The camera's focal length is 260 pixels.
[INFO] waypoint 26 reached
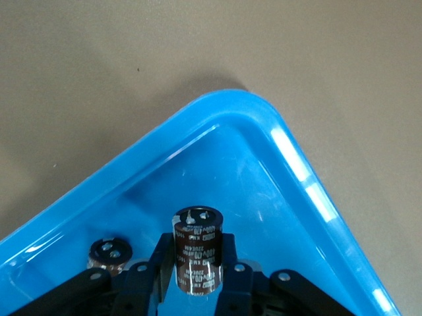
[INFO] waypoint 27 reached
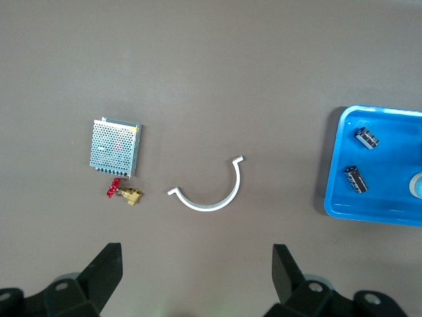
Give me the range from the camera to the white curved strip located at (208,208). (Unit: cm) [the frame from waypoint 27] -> 61.7
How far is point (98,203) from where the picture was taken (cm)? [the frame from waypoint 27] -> 64.6
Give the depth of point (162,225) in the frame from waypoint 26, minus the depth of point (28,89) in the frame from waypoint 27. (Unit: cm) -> -41.2
